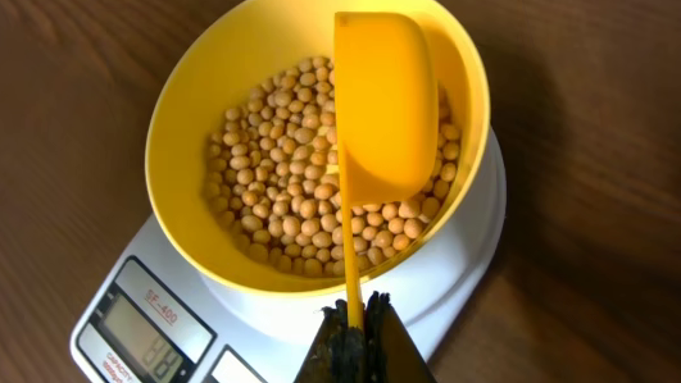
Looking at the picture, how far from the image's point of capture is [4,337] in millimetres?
245

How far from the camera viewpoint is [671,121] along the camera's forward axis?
18.4cm

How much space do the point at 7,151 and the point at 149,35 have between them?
0.427 feet

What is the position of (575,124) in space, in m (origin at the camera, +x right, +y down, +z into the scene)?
(0.112, -0.032, 0.195)

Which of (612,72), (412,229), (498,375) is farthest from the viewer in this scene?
(612,72)

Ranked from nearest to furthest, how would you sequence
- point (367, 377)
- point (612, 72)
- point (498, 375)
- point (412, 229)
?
point (367, 377)
point (412, 229)
point (498, 375)
point (612, 72)

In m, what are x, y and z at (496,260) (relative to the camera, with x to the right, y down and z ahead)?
(0.070, 0.031, 0.185)

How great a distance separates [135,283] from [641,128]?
253 millimetres

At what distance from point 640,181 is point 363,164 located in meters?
0.136

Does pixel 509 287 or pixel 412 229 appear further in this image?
pixel 509 287

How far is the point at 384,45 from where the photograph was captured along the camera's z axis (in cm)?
12.5

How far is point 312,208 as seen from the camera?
15.9cm

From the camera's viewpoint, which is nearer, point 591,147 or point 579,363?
point 579,363

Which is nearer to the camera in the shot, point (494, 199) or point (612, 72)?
point (494, 199)

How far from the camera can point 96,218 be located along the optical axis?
25.6cm

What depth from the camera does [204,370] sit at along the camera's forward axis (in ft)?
0.606

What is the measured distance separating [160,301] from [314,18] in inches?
5.82

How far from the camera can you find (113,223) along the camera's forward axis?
0.823 feet

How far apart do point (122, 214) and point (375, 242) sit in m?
0.174

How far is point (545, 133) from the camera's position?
7.79 inches

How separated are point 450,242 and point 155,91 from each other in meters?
0.221

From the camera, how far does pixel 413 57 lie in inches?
4.88

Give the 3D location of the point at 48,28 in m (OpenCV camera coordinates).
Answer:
(-0.231, -0.129, 0.332)
